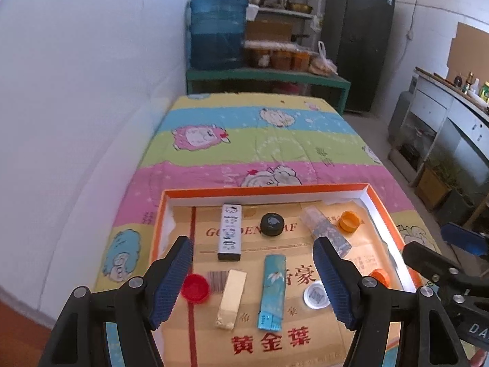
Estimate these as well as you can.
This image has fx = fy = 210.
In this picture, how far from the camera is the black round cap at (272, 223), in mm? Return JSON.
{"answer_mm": 252}
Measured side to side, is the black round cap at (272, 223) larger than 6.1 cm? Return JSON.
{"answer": false}
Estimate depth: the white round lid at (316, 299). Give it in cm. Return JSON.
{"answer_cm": 19}
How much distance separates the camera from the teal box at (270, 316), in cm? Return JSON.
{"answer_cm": 17}
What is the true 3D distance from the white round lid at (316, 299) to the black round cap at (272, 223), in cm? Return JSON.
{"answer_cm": 10}
